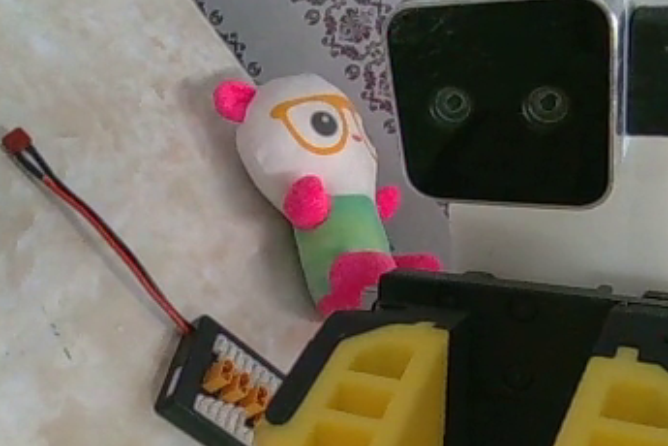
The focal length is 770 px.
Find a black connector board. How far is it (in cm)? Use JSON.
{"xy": [219, 386], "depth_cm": 44.0}
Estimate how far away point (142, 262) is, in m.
0.466
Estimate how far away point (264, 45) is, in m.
0.707
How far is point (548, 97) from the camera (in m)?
0.137
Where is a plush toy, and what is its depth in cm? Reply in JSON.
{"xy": [304, 148], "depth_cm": 52.8}
